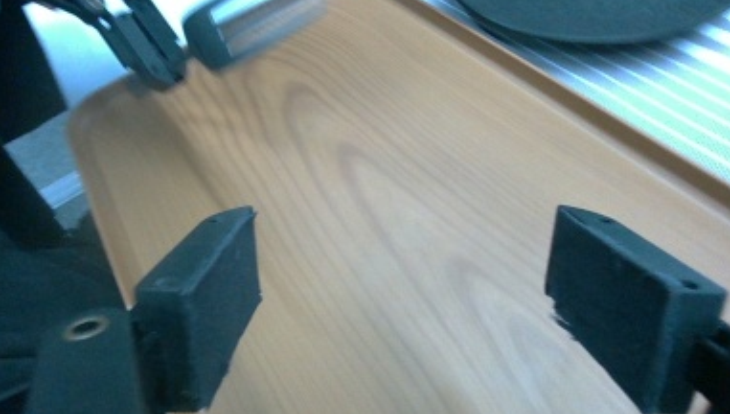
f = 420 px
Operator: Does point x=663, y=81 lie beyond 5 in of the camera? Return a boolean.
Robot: True
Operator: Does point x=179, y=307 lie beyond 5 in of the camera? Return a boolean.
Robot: False
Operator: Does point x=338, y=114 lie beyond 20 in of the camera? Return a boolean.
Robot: False
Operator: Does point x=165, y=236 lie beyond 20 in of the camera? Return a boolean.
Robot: False
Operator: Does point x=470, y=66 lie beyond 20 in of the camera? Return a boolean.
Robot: False
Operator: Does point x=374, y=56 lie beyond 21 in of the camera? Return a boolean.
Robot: False
